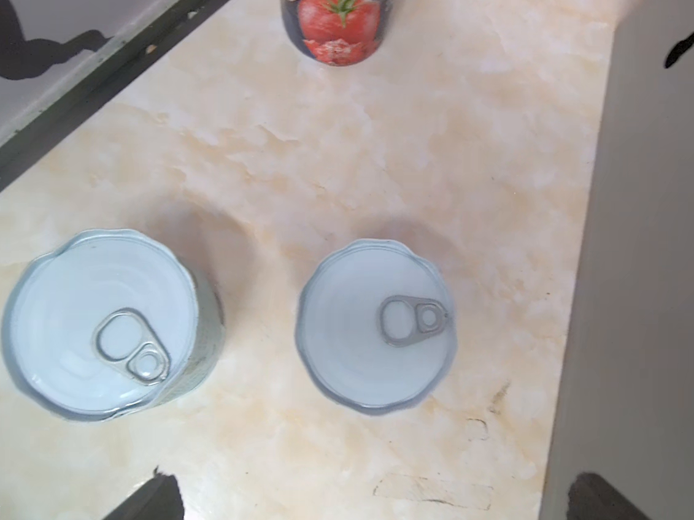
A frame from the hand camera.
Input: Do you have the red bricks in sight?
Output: no
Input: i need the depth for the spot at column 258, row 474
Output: Roughly 8.8 inches.
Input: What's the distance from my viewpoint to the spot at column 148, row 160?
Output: It's roughly 9.9 inches from the lens.
